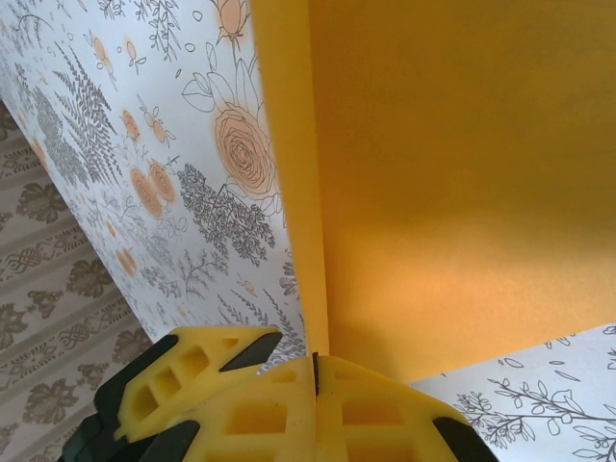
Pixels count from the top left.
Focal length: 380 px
pixel 149,128 camera range	0.218 m.
pixel 547,15 to pixel 342,219 dist	0.082 m.
real distance pixel 355,366 to pixel 98,132	0.288 m.
camera proximity pixel 342,219 vs pixel 156,288	Pixel 342,219.
pixel 547,15 z-depth	0.070 m.
sensor-to-pixel 589,330 distance	0.092 m.
